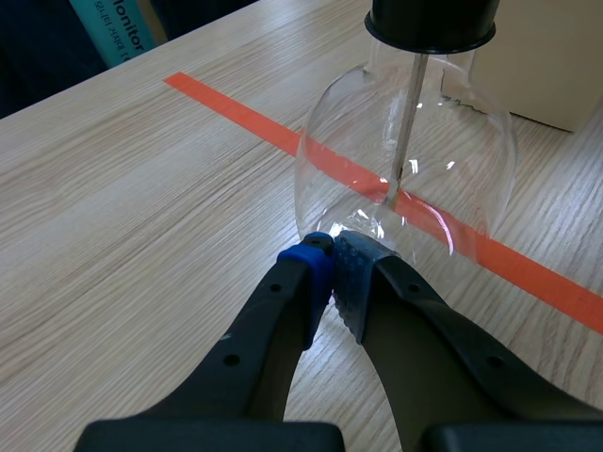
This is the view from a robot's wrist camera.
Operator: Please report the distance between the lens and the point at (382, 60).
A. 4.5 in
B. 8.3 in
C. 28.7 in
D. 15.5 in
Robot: A
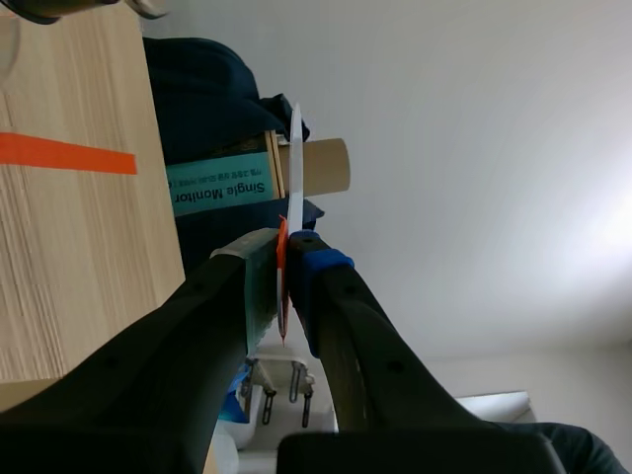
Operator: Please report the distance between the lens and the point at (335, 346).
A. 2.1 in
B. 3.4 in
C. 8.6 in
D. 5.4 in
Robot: B
